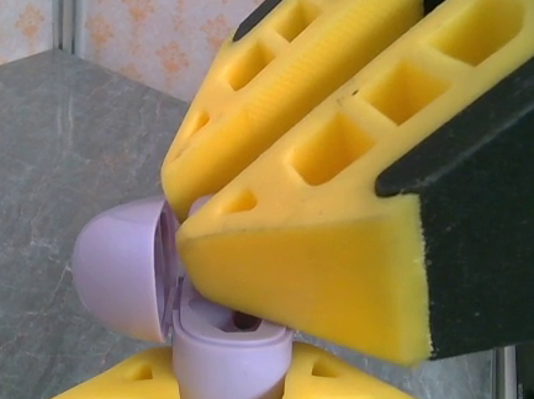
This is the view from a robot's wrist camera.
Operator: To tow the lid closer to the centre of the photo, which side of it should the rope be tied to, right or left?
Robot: right
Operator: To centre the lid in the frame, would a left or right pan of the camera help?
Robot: left
